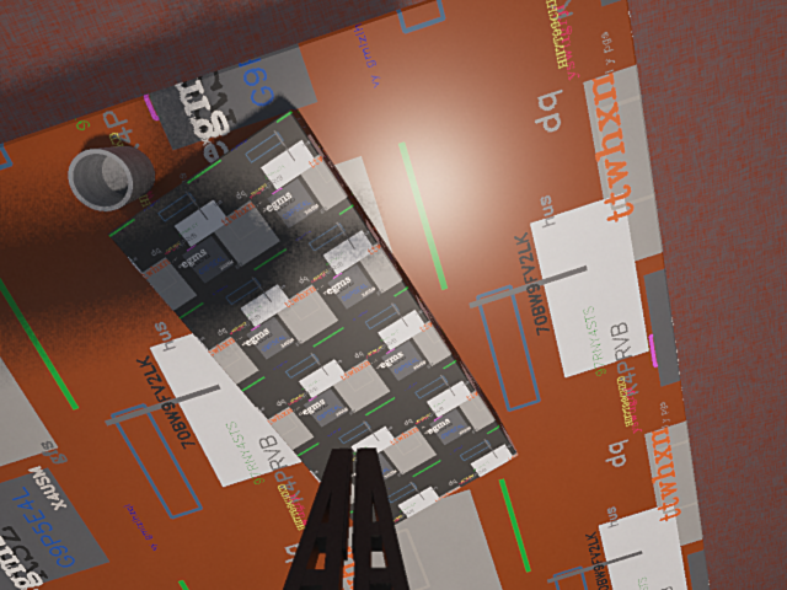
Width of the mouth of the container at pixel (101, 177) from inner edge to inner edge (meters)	0.026
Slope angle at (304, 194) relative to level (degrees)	0
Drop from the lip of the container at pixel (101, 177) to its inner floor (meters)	0.032
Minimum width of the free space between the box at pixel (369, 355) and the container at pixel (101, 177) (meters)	0.008
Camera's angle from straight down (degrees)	20
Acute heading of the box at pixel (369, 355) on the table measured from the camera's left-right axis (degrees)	58
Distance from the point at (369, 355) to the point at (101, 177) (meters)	0.178
